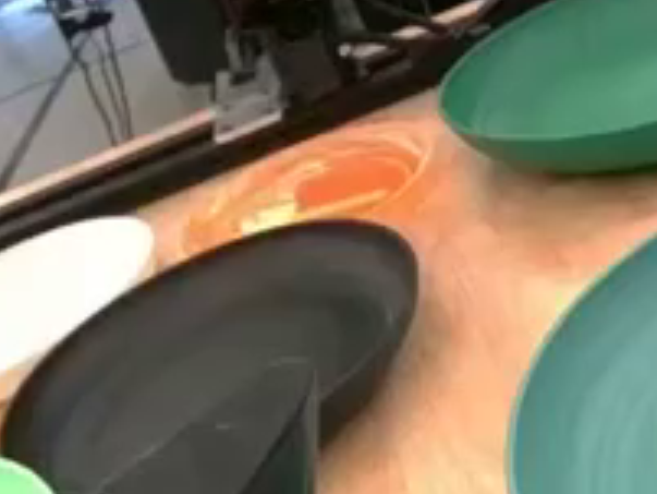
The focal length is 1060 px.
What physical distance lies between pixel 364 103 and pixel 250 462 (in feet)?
2.210

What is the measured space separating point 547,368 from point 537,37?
13.84 inches

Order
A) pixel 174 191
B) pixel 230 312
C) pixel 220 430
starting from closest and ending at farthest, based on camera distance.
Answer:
pixel 220 430, pixel 230 312, pixel 174 191

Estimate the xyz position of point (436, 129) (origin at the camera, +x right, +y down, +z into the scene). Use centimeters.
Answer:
(6.8, -7.3, 65.9)

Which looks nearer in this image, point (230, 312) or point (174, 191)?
point (230, 312)

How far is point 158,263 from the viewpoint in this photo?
25.50 inches

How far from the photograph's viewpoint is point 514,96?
60.9cm

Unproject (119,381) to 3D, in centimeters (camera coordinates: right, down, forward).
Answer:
(-9.6, 6.2, 50.1)

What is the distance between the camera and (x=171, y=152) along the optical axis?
31.83 inches

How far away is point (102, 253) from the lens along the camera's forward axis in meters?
0.661

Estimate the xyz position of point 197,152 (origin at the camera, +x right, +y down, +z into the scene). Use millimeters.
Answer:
(-92, -67, 762)

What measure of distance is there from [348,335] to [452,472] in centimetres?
10.9

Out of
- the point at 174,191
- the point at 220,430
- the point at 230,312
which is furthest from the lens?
the point at 174,191

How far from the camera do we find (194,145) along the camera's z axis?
80.1 centimetres

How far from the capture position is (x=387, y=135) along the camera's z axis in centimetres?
66.8

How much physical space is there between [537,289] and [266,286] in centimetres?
14.7

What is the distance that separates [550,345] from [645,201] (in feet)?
0.527

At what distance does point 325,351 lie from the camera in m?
0.458

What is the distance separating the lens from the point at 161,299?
54.8 cm

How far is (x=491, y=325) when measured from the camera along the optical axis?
43.6cm

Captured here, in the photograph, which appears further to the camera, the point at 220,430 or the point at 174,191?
the point at 174,191

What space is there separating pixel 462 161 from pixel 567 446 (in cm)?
30.4
